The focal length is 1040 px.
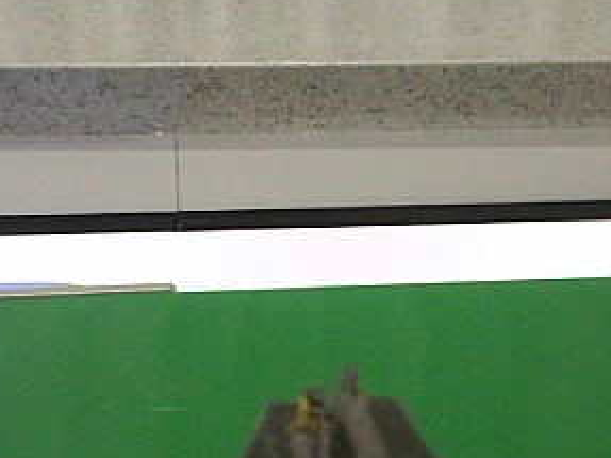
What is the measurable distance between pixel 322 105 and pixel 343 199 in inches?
2.42

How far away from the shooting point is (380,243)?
21.63 inches

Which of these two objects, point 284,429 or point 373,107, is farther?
point 373,107

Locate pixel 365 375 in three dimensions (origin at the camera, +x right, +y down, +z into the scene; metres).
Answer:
(0.019, 0.047, 0.330)

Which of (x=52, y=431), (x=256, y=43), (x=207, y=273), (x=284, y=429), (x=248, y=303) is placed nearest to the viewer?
(x=284, y=429)

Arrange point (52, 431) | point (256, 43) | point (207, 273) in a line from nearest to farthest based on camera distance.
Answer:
point (52, 431) < point (207, 273) < point (256, 43)

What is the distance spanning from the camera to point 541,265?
1.725 feet

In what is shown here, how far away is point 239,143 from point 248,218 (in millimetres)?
48

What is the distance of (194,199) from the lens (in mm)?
572

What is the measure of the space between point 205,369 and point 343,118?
0.239 m

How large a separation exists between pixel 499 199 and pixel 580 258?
7.1 cm

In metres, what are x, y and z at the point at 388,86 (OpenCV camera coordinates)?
(0.043, -0.074, 0.538)

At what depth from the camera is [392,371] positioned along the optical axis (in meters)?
0.332

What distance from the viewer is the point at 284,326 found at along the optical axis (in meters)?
0.356

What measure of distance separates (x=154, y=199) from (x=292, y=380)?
26.2 cm

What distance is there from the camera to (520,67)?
0.536m

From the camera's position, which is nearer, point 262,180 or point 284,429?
point 284,429

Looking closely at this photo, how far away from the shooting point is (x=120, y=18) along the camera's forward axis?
1.982 feet

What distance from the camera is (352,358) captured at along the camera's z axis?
1.112 feet

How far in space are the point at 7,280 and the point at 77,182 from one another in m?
0.070

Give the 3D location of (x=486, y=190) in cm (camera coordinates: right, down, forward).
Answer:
(10.1, -2.1, 58.1)

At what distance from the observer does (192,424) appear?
12.21 inches

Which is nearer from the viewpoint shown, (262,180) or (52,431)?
(52,431)
